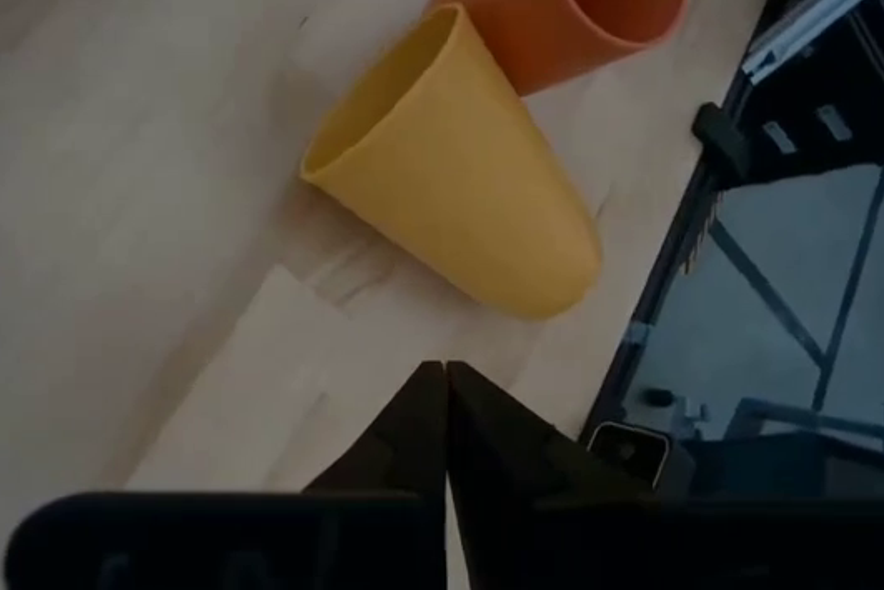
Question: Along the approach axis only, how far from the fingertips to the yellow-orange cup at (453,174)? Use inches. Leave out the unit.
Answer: 3.5

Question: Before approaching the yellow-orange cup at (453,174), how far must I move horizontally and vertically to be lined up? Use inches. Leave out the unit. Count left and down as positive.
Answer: [-0.3, -1.2]

